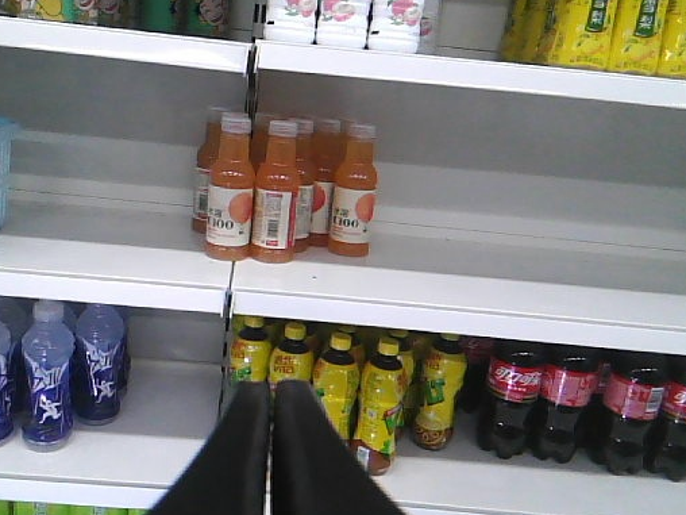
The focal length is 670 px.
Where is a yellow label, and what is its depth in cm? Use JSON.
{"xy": [635, 47], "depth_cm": 83.1}
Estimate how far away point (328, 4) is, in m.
0.818
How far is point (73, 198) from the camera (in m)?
1.151
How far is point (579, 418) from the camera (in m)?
1.068
